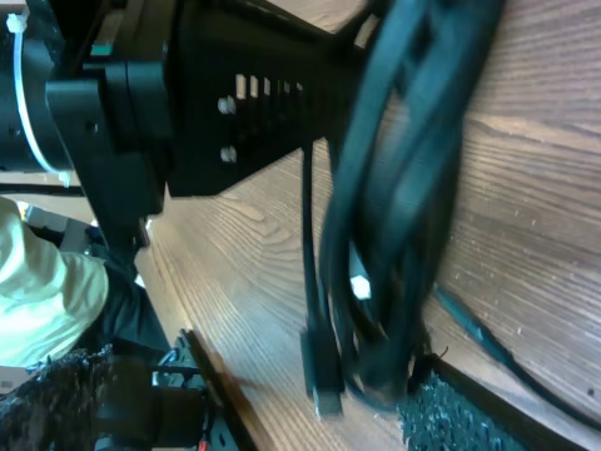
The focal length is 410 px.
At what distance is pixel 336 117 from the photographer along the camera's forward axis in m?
0.152

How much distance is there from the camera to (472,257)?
0.299 m

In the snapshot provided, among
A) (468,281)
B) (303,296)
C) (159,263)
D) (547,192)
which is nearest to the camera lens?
(547,192)

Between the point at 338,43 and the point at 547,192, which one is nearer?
the point at 338,43

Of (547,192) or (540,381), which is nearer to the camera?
(540,381)

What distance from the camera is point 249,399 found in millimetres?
448

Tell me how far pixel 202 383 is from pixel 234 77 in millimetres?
448

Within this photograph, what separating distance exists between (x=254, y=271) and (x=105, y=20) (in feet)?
1.380

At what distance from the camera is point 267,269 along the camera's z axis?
49.2 centimetres

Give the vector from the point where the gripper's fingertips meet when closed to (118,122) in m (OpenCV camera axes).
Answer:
(-0.036, -0.060, 0.003)

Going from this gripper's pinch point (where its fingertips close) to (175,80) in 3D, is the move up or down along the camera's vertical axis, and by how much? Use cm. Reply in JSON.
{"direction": "up", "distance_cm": 7.4}

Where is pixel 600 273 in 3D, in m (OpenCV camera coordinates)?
(0.165, 0.027, 0.241)

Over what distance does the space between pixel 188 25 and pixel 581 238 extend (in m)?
0.249

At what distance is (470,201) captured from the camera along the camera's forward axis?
0.313 metres

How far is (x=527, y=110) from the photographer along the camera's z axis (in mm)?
300

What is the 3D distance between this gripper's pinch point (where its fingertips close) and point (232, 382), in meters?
0.424

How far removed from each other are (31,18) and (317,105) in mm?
94

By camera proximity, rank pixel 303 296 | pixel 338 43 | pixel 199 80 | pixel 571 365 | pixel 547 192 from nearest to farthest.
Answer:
pixel 199 80, pixel 338 43, pixel 571 365, pixel 547 192, pixel 303 296

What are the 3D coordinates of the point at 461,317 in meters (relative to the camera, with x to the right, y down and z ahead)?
(0.111, 0.064, 0.293)

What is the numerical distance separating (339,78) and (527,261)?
0.651ft

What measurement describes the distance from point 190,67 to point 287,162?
0.416 m

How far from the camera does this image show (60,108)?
0.091m

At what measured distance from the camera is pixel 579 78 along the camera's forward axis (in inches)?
11.01

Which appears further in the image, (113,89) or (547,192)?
(547,192)

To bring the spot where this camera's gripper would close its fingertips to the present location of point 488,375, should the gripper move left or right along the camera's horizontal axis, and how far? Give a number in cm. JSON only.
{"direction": "right", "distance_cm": 12.8}

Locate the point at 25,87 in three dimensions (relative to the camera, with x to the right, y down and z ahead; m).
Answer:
(-0.082, -0.042, 0.113)

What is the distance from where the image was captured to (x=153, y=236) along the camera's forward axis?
876mm
